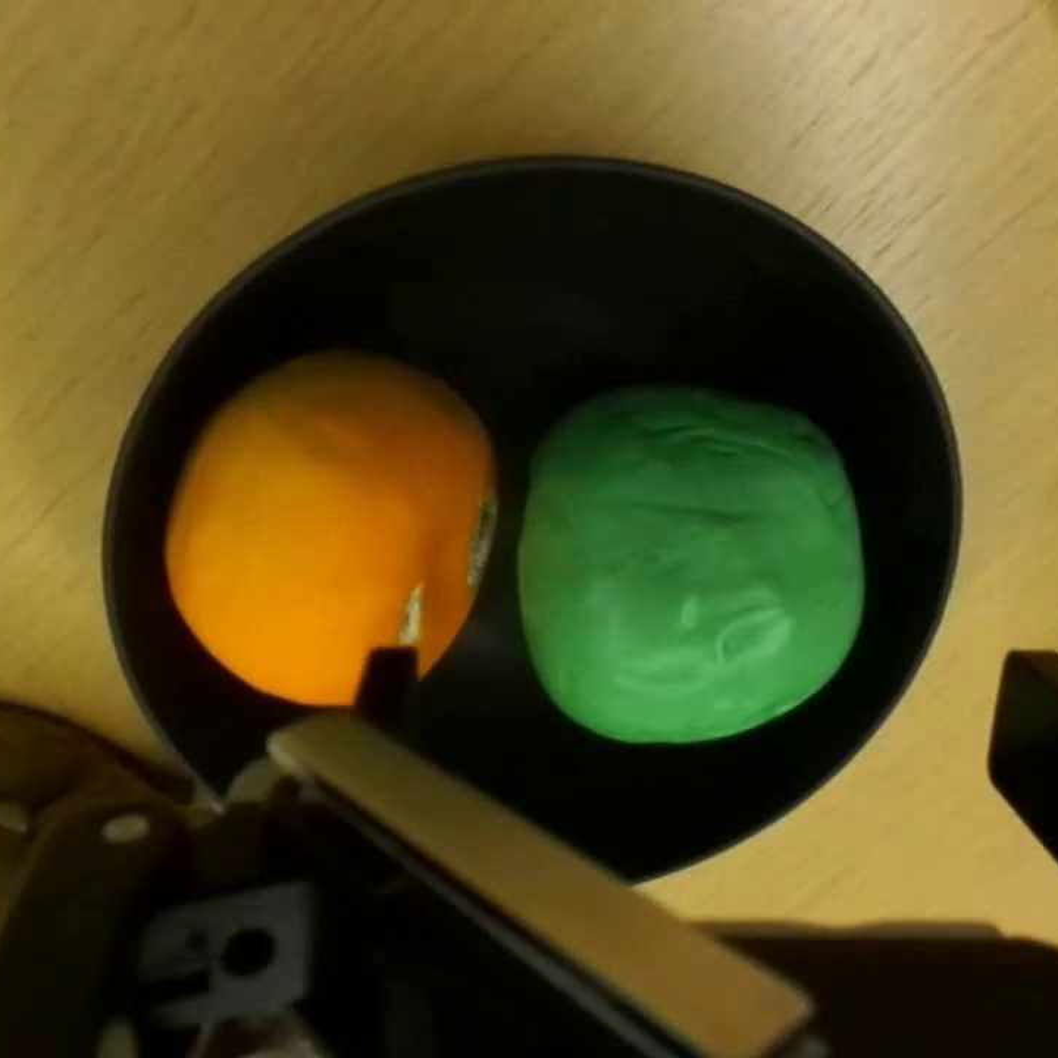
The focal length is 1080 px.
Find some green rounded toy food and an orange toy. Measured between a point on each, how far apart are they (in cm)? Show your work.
Green rounded toy food: pixel (688, 560), depth ≈ 21.1 cm
Orange toy: pixel (329, 516), depth ≈ 20.2 cm
Gap across the image ≈ 6.9 cm
Depth gap = 21.1 - 20.2 = 0.9 cm
Straight-line distance = √(gap across the image² + depth gap²) = √(6.9² + 0.9²) = 7.0 cm
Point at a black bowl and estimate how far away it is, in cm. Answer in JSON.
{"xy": [557, 276], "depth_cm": 24.5}
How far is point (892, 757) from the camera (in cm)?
34.2
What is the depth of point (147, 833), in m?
0.103
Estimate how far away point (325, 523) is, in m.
0.202
